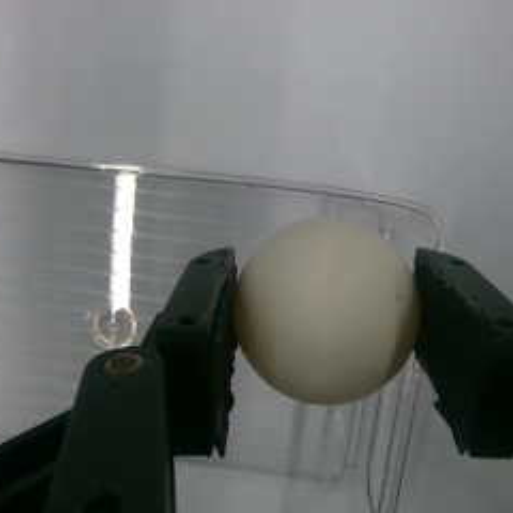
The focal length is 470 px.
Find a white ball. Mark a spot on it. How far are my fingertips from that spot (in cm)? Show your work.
Where the fingertips would meet: pixel (323, 287), depth: about 11.4 cm
White ball: pixel (325, 304), depth: about 8.0 cm
Ahead = object depth - fingertip depth = 8.0 - 11.4 = -3.4 cm
Right of the fingertips: about -0.2 cm
Down from the fingertips: about 0.1 cm
Straight-line distance = sqrt(ahead^2 + right^2 + down^2) = sqrt((-3.4)^2 + (-0.2)^2 + 0.1^2) = 3.4 cm
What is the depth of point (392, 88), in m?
0.206
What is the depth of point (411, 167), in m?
0.213
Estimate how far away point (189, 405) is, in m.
0.067
